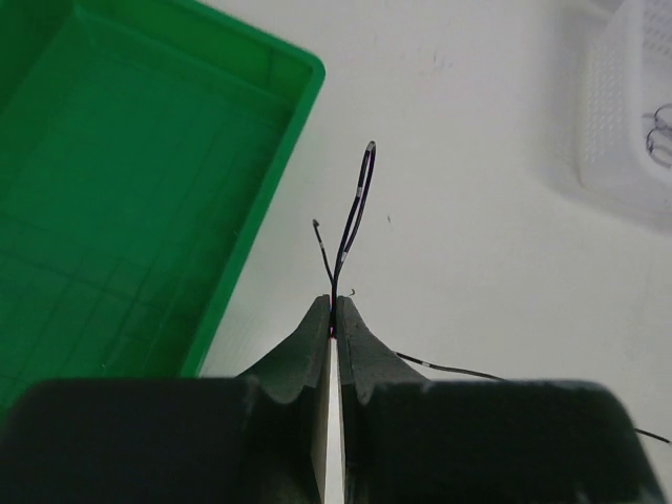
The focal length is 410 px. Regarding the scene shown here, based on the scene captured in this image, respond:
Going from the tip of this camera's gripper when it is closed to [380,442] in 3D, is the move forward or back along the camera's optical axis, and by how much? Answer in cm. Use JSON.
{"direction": "back", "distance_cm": 11.6}

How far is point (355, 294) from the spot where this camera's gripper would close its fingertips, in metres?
0.224

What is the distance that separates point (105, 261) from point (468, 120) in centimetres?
38.3

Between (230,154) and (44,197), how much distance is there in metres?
0.154

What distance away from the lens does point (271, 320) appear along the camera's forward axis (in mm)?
351

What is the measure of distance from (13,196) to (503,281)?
44.1 centimetres

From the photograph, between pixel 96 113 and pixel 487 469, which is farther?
pixel 96 113

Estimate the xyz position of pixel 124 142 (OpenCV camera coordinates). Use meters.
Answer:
(-0.186, -0.101, 0.356)

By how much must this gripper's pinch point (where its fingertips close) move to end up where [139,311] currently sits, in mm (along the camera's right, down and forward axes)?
(-158, 25, 179)

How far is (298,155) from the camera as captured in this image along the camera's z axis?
15.42 inches

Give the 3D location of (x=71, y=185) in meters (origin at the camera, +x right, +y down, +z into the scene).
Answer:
(-0.221, -0.061, 0.338)

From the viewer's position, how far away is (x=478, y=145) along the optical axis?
44.2 cm

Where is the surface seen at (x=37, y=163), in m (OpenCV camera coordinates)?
(-0.248, -0.079, 0.336)

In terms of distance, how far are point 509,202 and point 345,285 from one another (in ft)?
0.669

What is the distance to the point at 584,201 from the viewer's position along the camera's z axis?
18.09 inches

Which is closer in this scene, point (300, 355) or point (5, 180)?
point (300, 355)

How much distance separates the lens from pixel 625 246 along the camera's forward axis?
0.461m

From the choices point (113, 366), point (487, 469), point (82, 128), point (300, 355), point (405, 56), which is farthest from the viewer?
point (405, 56)

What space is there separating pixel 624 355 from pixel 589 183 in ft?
0.613

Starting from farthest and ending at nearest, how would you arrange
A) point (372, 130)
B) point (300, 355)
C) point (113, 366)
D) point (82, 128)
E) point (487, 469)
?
1. point (372, 130)
2. point (82, 128)
3. point (113, 366)
4. point (300, 355)
5. point (487, 469)

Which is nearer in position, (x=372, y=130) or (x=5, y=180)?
(x=5, y=180)

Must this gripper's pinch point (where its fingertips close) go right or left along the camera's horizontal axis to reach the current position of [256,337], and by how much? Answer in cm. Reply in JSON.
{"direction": "left", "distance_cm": 6.7}

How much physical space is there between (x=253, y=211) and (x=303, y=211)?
3.11 inches

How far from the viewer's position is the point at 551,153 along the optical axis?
1.519ft

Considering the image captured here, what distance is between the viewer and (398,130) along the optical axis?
0.423m

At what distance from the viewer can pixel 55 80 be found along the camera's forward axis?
0.354 meters

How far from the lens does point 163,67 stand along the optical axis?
14.89 inches
